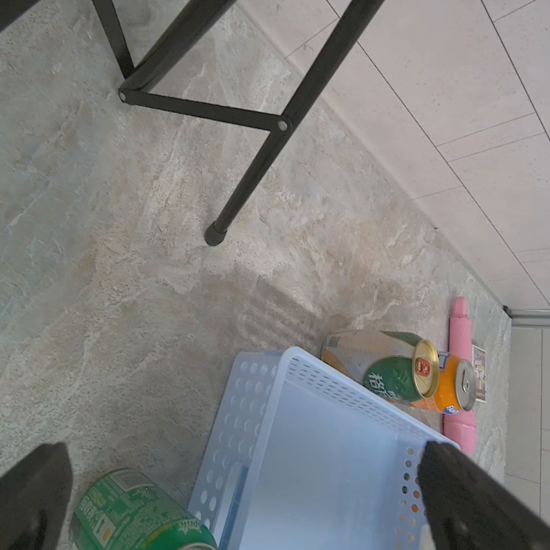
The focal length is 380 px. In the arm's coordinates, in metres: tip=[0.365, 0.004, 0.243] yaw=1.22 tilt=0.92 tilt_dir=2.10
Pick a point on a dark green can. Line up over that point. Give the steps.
Dark green can: pixel (132, 526)
Spot straight below the gripper: (39, 369)
Offset right in the picture: about 0.040 m
Offset up in the picture: about -0.078 m
Picture right, in the arm's axes = (cos(yaw), sin(yaw)) = (cos(1.22), sin(1.22)) = (0.344, 0.939)
Picture up, in the arm's axes = (-sin(yaw), cos(yaw)) = (-0.939, 0.344)
Move = offset right * picture right + offset up * picture up = 0.040 * (0.344, 0.939) + (-0.078) * (-0.939, 0.344) = (0.087, 0.011) m
New position = tip + move = (0.365, 0.004) + (0.087, 0.011) = (0.452, 0.015) m
Distance to move = sqrt(0.087^2 + 0.011^2) = 0.088 m
Lined up before the move (within 0.02 m)? 0.088 >= 0.02, so no
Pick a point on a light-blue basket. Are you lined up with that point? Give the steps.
Light-blue basket: pixel (306, 488)
Spot straight below the gripper: (39, 369)
Offset right in the picture: about 0.267 m
Offset up in the picture: about -0.134 m
Picture right, in the arm's axes = (cos(yaw), sin(yaw)) = (cos(1.22), sin(1.22)) = (0.344, 0.939)
Picture up, in the arm's axes = (-sin(yaw), cos(yaw)) = (-0.939, 0.344)
Move = offset right * picture right + offset up * picture up = 0.267 * (0.344, 0.939) + (-0.134) * (-0.939, 0.344) = (0.218, 0.205) m
New position = tip + move = (0.365, 0.004) + (0.218, 0.205) = (0.583, 0.209) m
Distance to move = sqrt(0.218^2 + 0.205^2) = 0.299 m
Lined up (within 0.02 m)? 0.299 >= 0.02, so no
